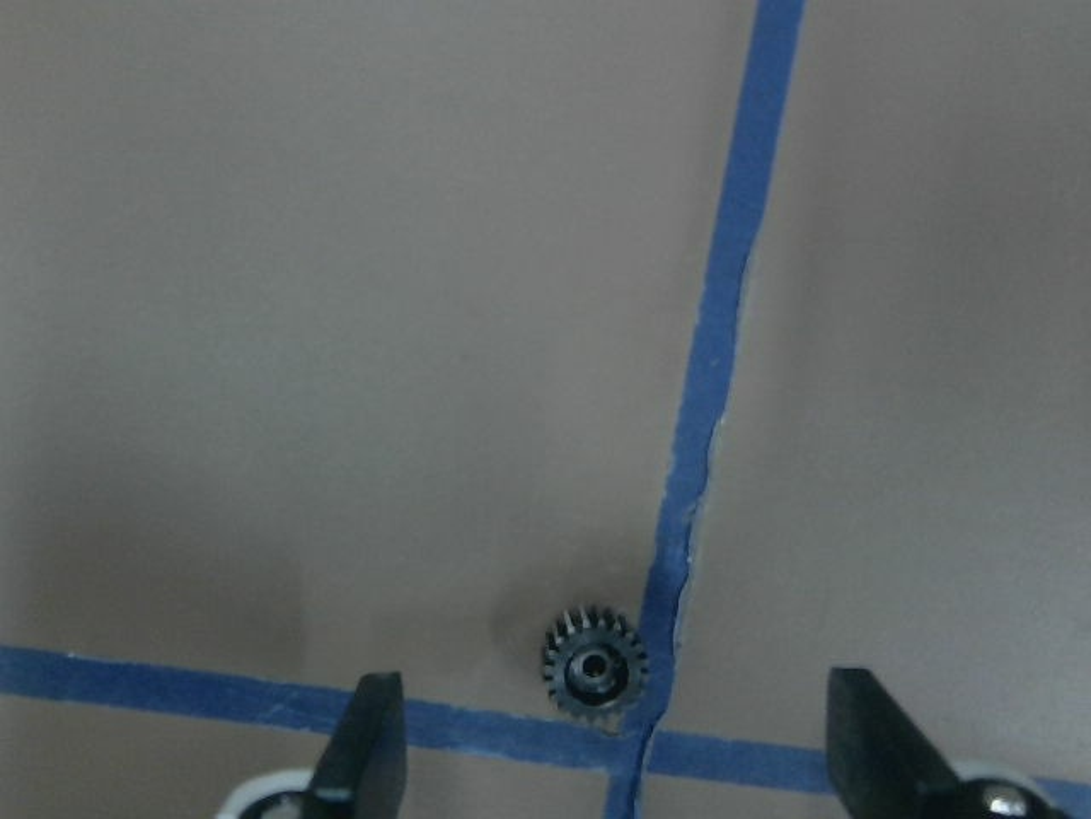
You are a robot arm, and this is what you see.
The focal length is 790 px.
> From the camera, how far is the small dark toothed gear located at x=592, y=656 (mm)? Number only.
168
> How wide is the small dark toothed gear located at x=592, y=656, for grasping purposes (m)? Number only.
0.022
